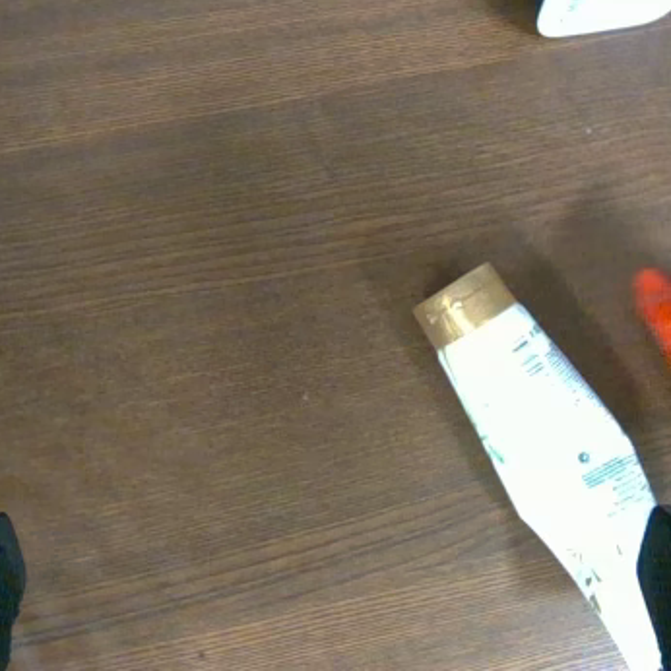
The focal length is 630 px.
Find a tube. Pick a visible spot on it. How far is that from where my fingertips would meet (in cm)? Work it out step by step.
Where the fingertips would meet: at (330, 546), depth ≈ 9.5 cm
Tube: at (555, 441), depth ≈ 30.6 cm
Forward = object depth - fingertip depth = 30.6 - 9.5 = 21.1 cm
Right of the fingertips ≈ 10.8 cm
Down from the fingertips ≈ 2.4 cm
Distance = √(forward² + right² + down²) = √(21.1² + 10.8² + 2.4²) = 23.8 cm
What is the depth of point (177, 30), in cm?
38.3
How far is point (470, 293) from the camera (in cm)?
32.3
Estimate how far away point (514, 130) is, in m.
0.38
